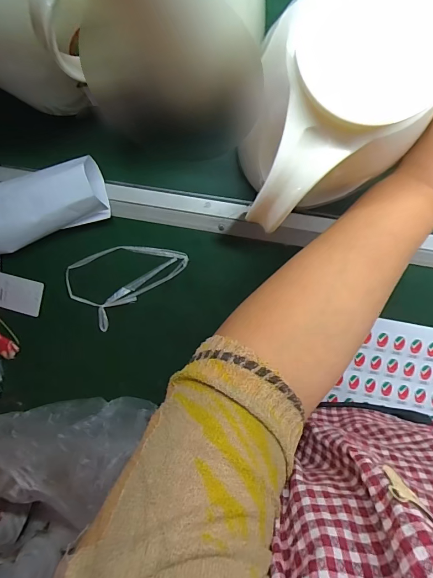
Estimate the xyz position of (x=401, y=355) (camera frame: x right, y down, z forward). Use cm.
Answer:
(24.9, 9.0, 46.9)

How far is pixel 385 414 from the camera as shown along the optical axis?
15.28 inches

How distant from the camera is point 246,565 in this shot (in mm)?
173

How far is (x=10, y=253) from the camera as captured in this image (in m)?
0.47

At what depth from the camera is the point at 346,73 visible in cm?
19.2

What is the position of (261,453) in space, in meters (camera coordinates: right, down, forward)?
(0.027, 0.100, 0.211)

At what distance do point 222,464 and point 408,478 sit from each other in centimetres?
15.0

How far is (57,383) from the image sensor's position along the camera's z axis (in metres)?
0.61

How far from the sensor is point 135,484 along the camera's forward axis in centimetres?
19.4

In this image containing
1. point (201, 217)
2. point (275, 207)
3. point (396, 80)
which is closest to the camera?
point (396, 80)

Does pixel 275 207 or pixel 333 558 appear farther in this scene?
pixel 275 207

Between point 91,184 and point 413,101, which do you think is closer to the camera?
point 413,101

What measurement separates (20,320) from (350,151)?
48.5 cm

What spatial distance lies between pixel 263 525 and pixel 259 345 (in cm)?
10.2

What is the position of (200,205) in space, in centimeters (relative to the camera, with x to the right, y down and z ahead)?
(-2.1, -10.7, 44.8)

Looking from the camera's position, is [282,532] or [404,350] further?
[404,350]

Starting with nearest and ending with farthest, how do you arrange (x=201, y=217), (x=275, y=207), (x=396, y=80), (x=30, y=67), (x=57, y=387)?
1. (x=396, y=80)
2. (x=275, y=207)
3. (x=30, y=67)
4. (x=201, y=217)
5. (x=57, y=387)

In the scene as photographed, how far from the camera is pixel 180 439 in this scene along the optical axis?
0.21 m

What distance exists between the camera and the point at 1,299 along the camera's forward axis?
490 mm

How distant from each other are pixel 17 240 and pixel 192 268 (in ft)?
0.75

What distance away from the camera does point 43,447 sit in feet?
1.46

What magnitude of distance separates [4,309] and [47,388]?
0.17 metres

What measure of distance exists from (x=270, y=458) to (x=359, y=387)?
1.032 feet
